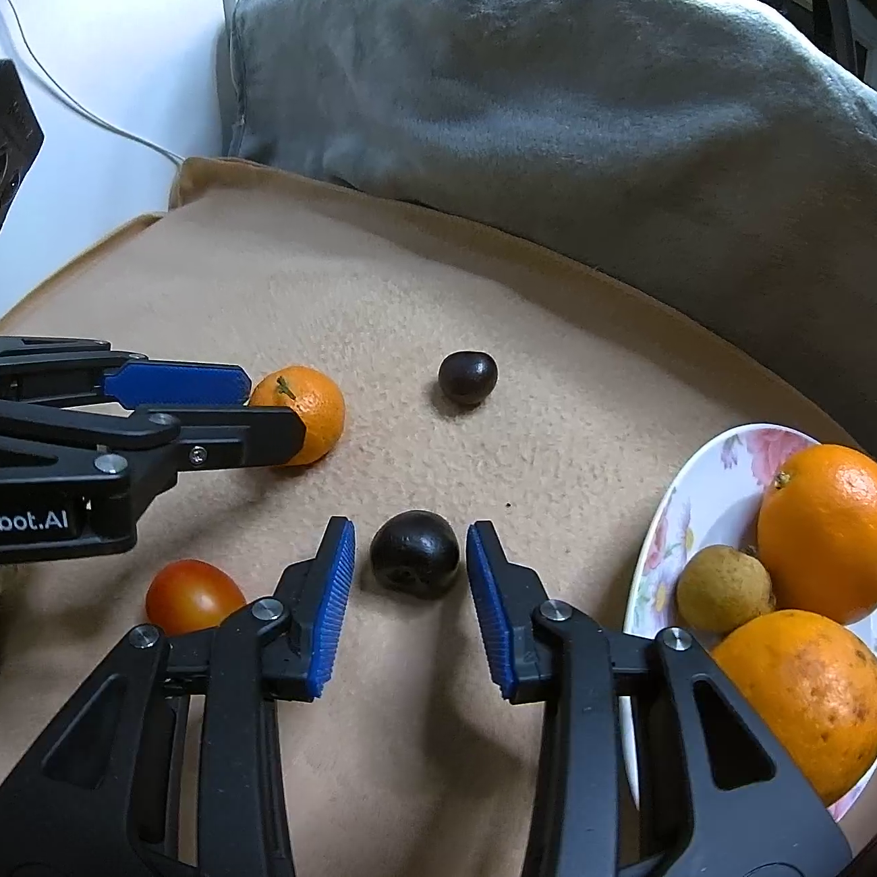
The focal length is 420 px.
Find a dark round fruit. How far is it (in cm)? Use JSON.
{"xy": [415, 549], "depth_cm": 11.5}
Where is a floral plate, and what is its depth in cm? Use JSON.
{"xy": [712, 500], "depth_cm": 11.7}
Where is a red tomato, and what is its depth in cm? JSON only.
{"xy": [191, 595], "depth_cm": 10.0}
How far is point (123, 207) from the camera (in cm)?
27.0
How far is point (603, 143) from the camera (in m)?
0.138
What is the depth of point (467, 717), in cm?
10.1
